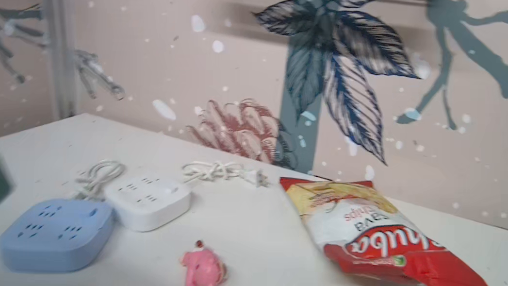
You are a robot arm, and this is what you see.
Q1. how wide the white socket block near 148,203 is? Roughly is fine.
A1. 9 centimeters

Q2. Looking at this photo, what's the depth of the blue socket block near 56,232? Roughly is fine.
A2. 37 centimeters

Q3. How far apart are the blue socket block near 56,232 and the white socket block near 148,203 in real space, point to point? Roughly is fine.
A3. 11 centimeters

